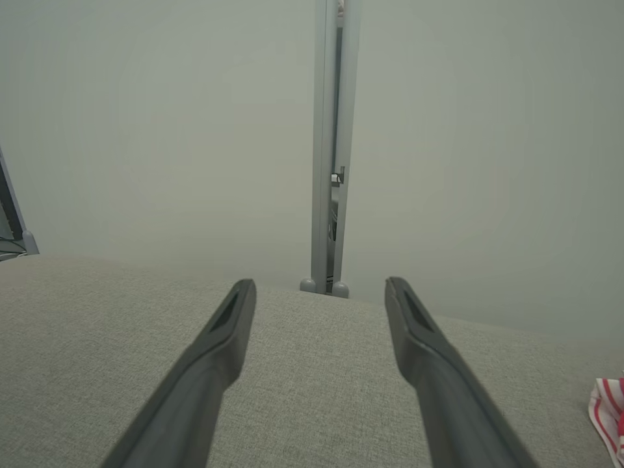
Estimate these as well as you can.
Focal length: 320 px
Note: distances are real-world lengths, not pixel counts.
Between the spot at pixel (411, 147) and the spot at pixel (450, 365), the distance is 0.589 metres.
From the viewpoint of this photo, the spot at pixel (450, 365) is 0.069 metres away.
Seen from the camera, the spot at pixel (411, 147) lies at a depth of 0.605 metres.
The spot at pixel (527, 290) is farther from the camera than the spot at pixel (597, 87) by 0.117 metres.
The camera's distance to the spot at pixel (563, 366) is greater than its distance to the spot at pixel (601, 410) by 0.070 metres.
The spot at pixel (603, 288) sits 0.557 metres from the camera.
